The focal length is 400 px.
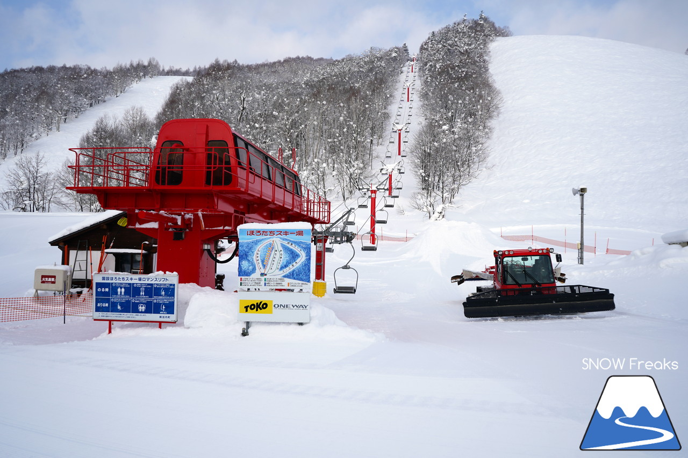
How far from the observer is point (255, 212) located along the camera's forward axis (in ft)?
40.5

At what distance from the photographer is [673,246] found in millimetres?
15945

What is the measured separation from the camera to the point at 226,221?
1108 centimetres

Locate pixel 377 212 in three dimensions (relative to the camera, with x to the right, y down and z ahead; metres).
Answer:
(3.49, -1.67, 41.75)

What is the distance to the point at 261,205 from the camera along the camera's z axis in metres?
12.7

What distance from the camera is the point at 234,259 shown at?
26.2 m

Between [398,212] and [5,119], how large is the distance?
7157 centimetres

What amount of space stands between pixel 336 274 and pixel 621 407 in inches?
722

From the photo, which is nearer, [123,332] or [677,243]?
[123,332]

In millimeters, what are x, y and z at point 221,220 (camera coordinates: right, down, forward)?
(-3387, -238, 11141)

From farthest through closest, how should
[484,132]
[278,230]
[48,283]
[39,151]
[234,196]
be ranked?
1. [39,151]
2. [484,132]
3. [48,283]
4. [234,196]
5. [278,230]

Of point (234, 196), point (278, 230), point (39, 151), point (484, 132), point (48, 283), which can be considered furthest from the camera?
point (39, 151)

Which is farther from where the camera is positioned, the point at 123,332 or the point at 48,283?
the point at 48,283

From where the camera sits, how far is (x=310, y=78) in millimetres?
73812

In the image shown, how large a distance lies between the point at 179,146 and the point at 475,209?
115 feet

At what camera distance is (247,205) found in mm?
11953

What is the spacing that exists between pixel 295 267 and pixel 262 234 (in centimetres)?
105

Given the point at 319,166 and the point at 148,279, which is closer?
the point at 148,279

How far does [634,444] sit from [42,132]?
88841 millimetres

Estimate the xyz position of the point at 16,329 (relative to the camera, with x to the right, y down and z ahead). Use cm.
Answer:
(-775, 239, 953)

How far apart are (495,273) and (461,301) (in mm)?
2365

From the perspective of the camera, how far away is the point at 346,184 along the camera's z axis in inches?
1932

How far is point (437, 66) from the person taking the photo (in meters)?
67.2
